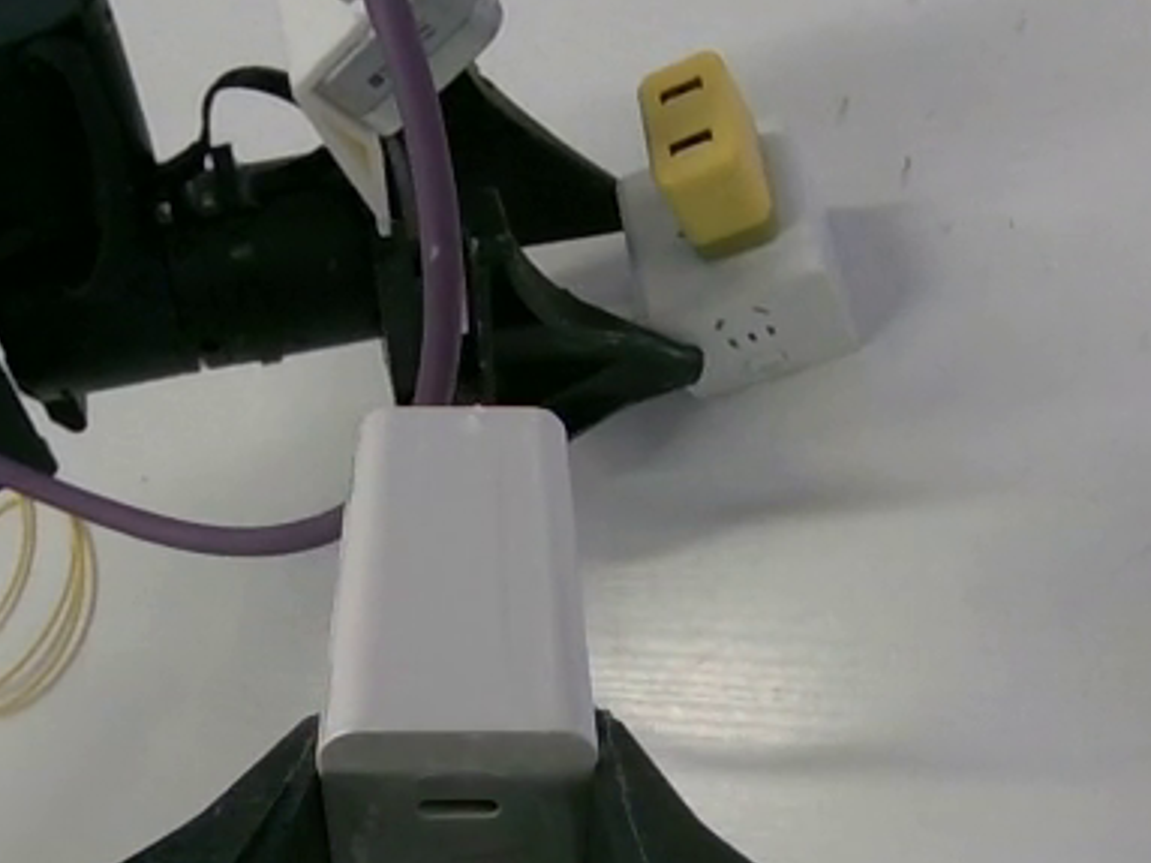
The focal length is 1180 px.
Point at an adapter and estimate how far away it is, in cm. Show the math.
Location: (458, 729)
Edges: (326, 703), (590, 703)
Apparent span = 590 - 326 = 264 px
Actual span ≈ 2.7 cm
Distance from the camera = focal length * actual span / apparent span = 1180 * 2.7 / 264 = 12.1 cm
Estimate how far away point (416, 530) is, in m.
0.141
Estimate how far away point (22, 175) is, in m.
0.277
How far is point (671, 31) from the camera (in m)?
0.463
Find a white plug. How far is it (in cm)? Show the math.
Location: (764, 314)
Edges: (638, 297), (827, 237)
Apparent span = sqrt((827 - 638)^2 + (297 - 237)^2) = 198 px
Actual span ≈ 6.0 cm
Distance from the camera = focal length * actual span / apparent span = 1180 * 6.0 / 198 = 35.8 cm
